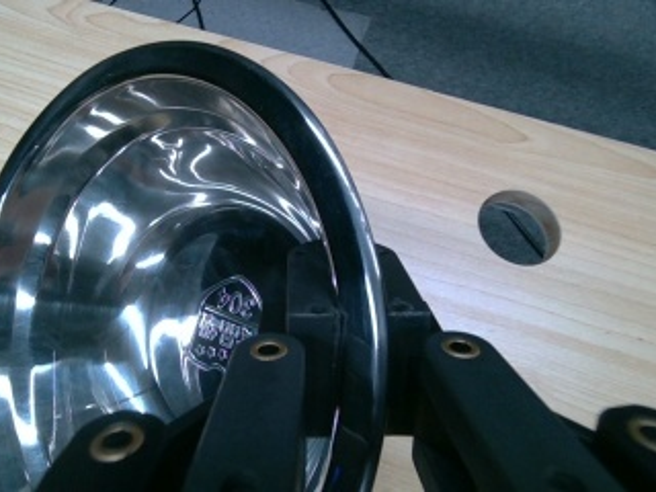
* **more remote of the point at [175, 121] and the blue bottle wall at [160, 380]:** Not in the image
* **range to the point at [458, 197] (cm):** 27.8
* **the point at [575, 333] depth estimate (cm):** 25.1
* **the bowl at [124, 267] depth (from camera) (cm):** 16.0
